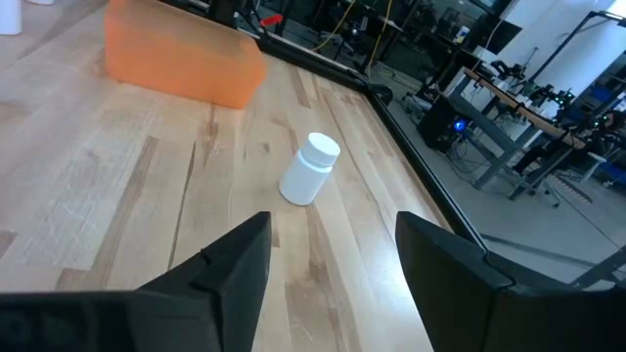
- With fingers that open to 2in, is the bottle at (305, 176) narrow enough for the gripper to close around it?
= Yes.
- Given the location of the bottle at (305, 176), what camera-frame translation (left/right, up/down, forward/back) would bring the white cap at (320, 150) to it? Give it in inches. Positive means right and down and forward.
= -0.6, 1.0, 0.6
